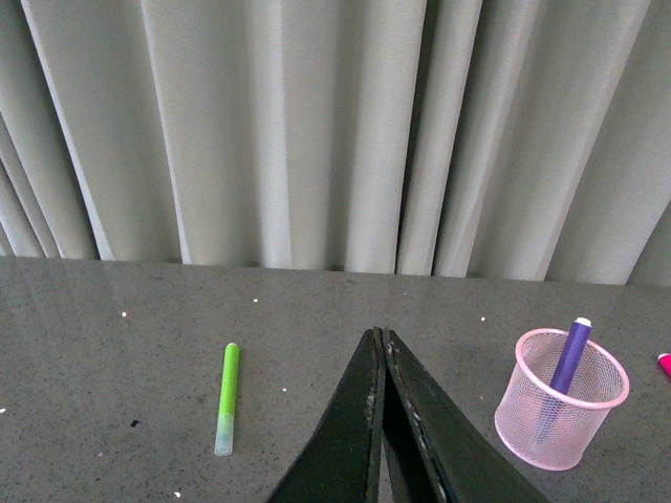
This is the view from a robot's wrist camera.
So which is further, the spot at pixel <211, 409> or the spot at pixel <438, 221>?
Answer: The spot at pixel <438, 221> is the farther one.
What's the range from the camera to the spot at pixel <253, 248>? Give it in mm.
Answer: The depth is 672 millimeters.
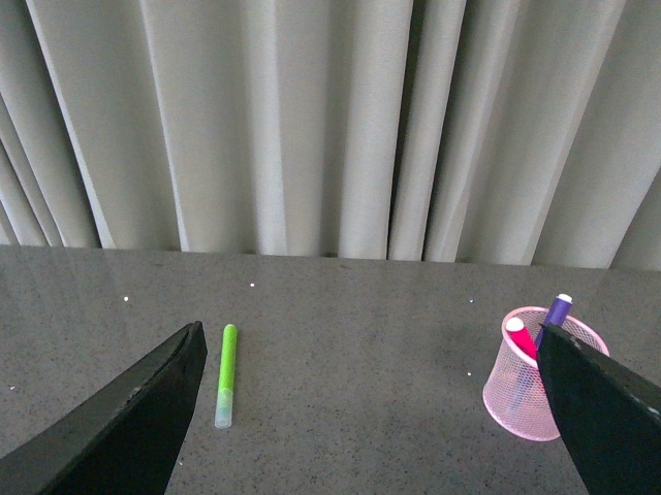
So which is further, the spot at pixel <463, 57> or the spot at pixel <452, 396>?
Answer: The spot at pixel <463, 57> is the farther one.
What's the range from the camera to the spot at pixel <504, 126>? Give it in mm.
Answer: The depth is 588 millimeters.
